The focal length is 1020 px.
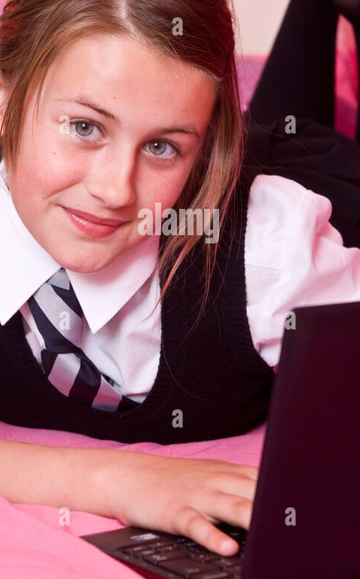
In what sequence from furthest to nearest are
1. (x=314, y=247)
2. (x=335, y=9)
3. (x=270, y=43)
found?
1. (x=270, y=43)
2. (x=335, y=9)
3. (x=314, y=247)

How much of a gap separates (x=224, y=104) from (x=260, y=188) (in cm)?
15

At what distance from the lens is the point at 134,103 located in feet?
3.01

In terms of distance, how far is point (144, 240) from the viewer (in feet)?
3.63

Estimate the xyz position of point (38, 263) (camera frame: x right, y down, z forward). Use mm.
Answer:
(-152, -28, 1093)

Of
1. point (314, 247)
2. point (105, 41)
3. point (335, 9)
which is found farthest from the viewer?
point (335, 9)

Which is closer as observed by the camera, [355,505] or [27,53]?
[355,505]

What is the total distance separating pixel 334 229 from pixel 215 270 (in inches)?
7.4

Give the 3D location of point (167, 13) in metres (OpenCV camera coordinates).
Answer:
(-0.01, -0.26, 0.97)

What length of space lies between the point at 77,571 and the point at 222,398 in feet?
1.36

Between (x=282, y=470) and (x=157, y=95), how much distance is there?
0.41 meters

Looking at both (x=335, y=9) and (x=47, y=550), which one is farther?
(x=335, y=9)

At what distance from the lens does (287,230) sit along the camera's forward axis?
3.65 ft

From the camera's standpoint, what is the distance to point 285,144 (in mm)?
1551

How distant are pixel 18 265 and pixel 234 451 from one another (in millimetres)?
312

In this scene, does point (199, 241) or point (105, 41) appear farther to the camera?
point (199, 241)

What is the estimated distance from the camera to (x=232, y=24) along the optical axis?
1096 mm

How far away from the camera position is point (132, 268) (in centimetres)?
111

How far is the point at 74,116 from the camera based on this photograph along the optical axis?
938 millimetres

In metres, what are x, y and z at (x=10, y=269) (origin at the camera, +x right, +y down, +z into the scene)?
(-0.18, -0.02, 1.09)

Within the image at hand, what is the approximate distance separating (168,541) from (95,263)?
30cm

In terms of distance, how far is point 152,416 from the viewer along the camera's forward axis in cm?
113

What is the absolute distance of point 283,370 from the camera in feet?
2.06
